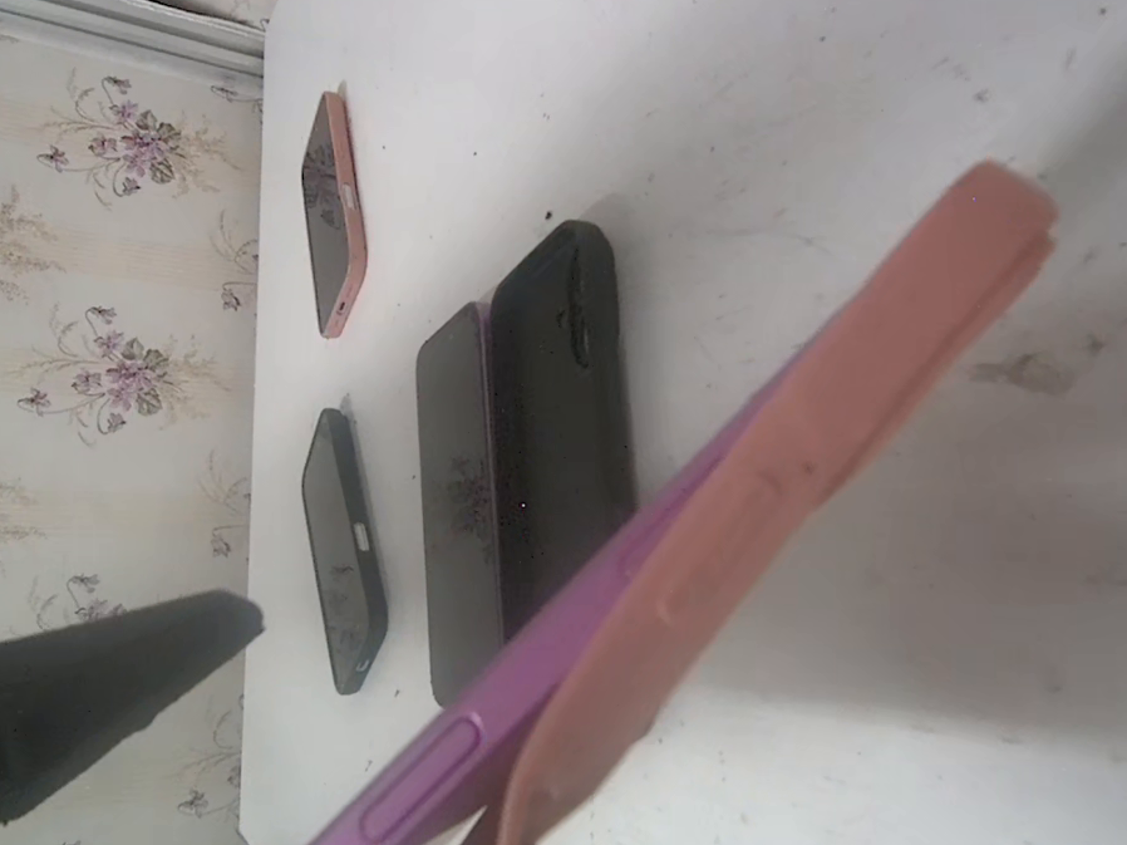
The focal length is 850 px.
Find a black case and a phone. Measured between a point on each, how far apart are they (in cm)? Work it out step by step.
Black case: pixel (562, 430), depth ≈ 27.6 cm
Phone: pixel (328, 482), depth ≈ 50.0 cm
Offset in the image plane ≈ 12.1 cm
Depth offset = 50.0 − 27.6 = 22.4 cm
Total distance = √(offset in the image plane² + depth offset²) = √(12.1² + 22.4²) = 25.5 cm
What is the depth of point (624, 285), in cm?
25.8
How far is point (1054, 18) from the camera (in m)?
0.15
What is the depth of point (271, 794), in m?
0.62
